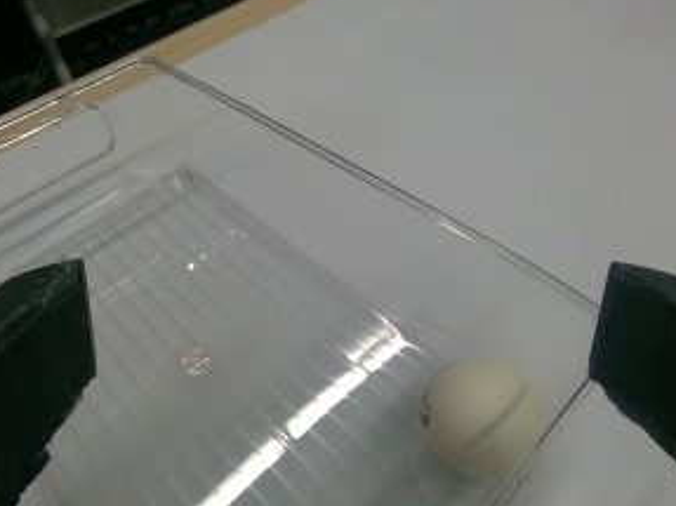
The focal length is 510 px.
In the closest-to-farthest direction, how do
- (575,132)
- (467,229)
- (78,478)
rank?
(78,478), (467,229), (575,132)

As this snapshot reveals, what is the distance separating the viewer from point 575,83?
36.7cm

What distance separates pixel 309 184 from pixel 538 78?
0.191m

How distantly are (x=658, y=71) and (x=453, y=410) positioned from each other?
12.75 inches

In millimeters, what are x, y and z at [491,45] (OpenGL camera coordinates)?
(120, 164, -412)

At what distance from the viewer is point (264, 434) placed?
0.688 feet

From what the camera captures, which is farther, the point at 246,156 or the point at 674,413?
the point at 246,156

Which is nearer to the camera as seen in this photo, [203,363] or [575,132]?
[203,363]

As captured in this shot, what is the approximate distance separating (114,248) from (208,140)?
10.9cm

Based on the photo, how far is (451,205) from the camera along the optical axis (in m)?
0.294

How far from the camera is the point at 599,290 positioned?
251 mm

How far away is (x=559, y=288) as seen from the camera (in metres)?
0.252

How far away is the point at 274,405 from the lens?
0.218m

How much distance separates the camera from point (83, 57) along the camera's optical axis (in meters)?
1.919

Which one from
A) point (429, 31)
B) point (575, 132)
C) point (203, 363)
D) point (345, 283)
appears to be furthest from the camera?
point (429, 31)

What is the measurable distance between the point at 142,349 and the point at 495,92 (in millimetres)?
289

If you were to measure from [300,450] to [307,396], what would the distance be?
0.077 feet

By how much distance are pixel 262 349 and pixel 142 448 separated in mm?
66

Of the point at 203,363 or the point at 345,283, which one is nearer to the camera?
the point at 203,363

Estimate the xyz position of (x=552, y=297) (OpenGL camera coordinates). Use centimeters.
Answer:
(10.0, -2.1, -24.9)

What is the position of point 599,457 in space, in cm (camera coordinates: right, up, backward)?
(9.7, -7.7, -20.0)

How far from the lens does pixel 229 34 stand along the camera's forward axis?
1.636 ft

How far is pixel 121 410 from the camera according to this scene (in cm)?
21.9
